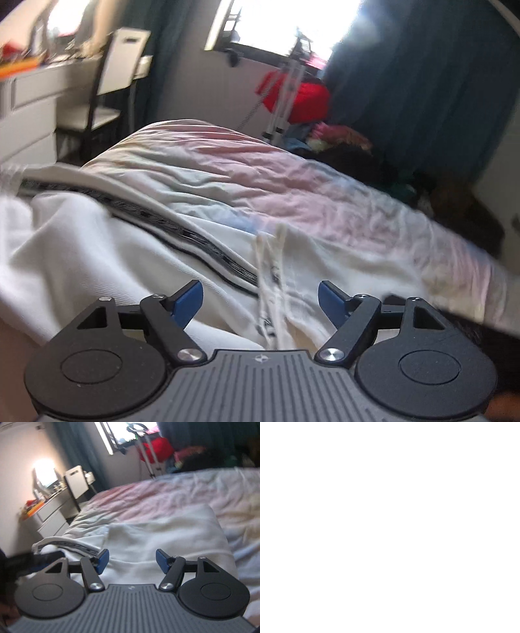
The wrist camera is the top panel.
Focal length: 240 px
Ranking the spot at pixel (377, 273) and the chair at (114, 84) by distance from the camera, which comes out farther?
The chair at (114, 84)
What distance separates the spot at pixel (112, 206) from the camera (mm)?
256mm
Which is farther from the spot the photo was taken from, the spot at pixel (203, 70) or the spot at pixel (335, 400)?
The spot at pixel (203, 70)
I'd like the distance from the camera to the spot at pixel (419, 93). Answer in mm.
1219mm
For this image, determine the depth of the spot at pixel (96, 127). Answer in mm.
1021mm
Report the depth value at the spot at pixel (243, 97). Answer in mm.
1559mm
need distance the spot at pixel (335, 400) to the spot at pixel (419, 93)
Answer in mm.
1832mm
